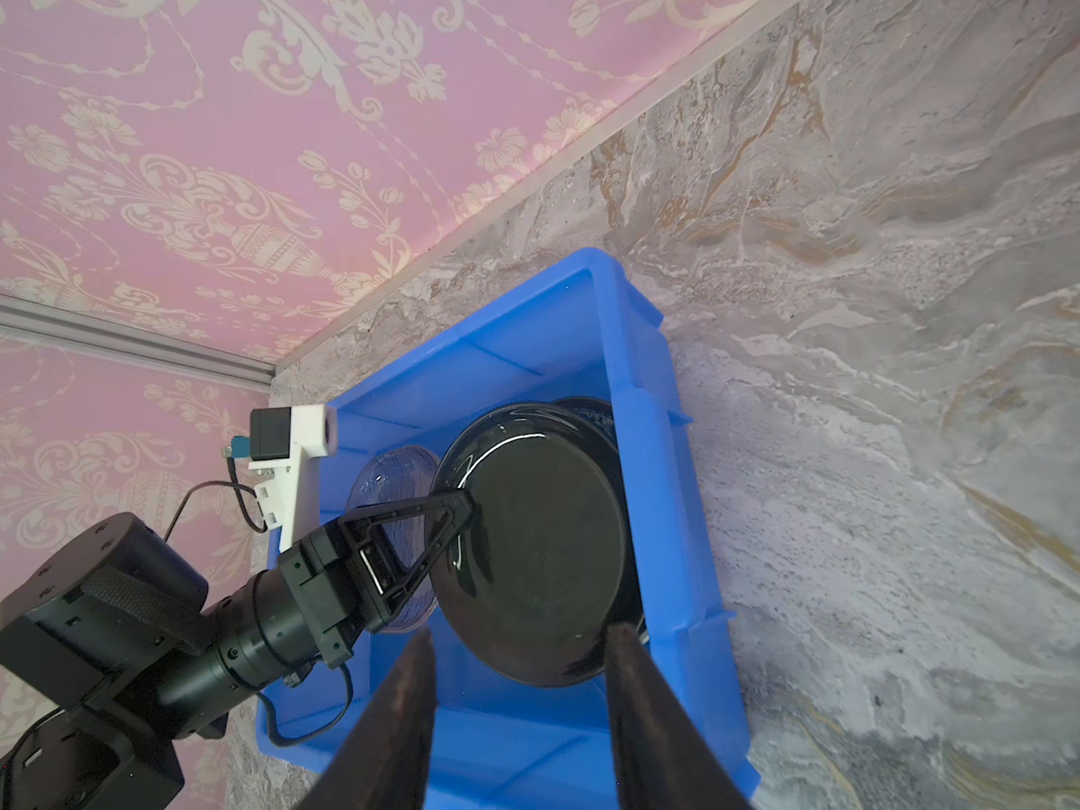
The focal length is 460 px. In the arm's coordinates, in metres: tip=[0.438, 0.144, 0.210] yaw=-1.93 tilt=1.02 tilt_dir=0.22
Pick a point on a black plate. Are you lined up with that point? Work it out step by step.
Black plate: at (532, 545)
Going straight down, the gripper lands at: (705, 618)
Offset right in the picture ≈ -0.123 m
Offset up in the picture ≈ 0.028 m
Picture right, in the arm's axes = (cos(yaw), sin(yaw)) = (cos(-1.93), sin(-1.93)) = (-0.352, -0.936)
Picture up, in the arm's axes = (-sin(yaw), cos(yaw)) = (0.936, -0.352)
Move = offset right × picture right + offset up × picture up = -0.123 × (-0.352, -0.936) + 0.028 × (0.936, -0.352) = (0.070, 0.105) m
New position = tip + move = (0.438, 0.144) + (0.070, 0.105) = (0.508, 0.249) m
Length of the move = √(0.070² + 0.105²) = 0.126 m
Lined up (within 0.02 m)? 0.126 ≥ 0.02, so no
